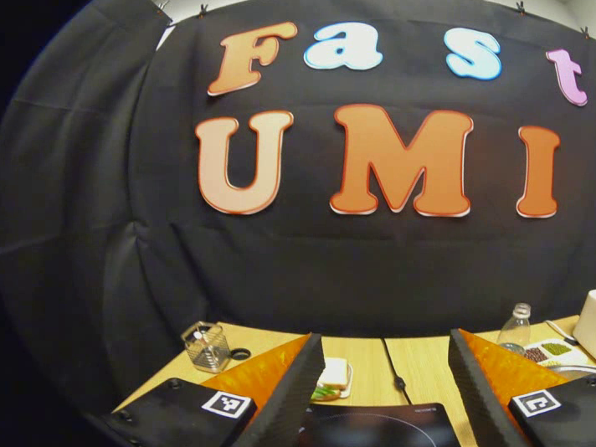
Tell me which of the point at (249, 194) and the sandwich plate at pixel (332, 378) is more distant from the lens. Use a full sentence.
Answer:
Depth comparison of the point at (249, 194) and the sandwich plate at pixel (332, 378): the farther is the point at (249, 194).
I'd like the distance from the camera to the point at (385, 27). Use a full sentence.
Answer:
The point at (385, 27) has a depth from the camera of 22.4 inches.
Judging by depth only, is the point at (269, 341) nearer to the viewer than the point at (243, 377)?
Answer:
no
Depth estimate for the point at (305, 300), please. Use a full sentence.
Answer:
In this image, the depth of the point at (305, 300) is roughly 27.1 inches.
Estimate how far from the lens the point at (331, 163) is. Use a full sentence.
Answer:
The point at (331, 163) lies at roughly 24.4 inches from the camera.
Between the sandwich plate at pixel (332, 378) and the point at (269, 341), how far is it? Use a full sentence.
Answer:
The distance separating the point at (269, 341) and the sandwich plate at pixel (332, 378) is roughly 9.7 inches.
